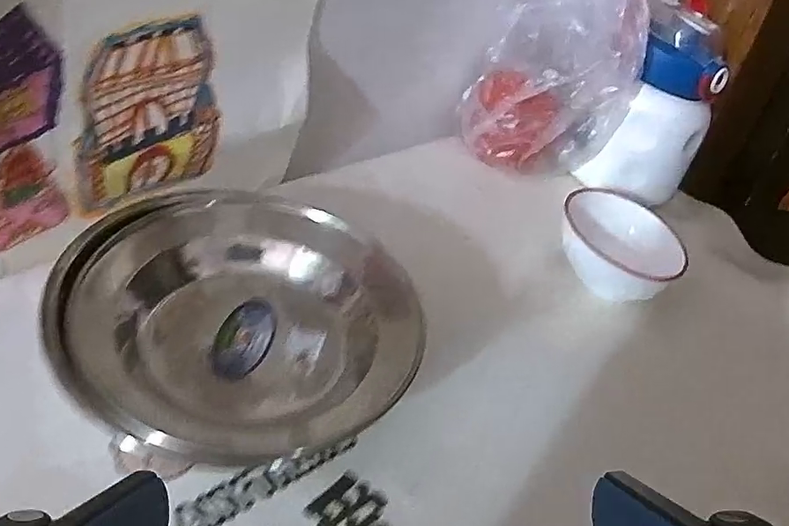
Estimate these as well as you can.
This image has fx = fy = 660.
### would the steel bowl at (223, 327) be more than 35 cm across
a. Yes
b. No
b. No

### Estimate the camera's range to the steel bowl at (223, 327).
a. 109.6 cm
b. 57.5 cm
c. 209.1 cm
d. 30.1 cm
d. 30.1 cm

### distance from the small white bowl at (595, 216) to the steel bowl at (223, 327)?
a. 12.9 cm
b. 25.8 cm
b. 25.8 cm

